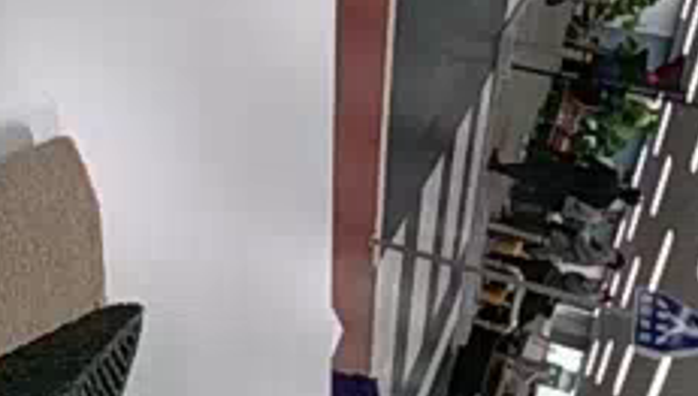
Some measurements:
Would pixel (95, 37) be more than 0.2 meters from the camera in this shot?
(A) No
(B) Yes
B
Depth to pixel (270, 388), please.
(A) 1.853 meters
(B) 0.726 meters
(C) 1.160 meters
B
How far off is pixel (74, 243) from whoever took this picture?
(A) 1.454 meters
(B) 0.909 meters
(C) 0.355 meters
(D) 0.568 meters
C
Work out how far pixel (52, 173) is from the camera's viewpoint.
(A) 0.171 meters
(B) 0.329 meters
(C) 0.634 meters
B
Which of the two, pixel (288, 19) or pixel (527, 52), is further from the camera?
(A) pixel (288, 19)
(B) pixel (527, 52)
B
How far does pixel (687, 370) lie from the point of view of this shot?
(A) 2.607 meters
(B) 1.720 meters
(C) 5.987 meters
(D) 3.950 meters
C
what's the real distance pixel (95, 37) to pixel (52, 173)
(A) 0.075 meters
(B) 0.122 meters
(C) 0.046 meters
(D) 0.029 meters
A
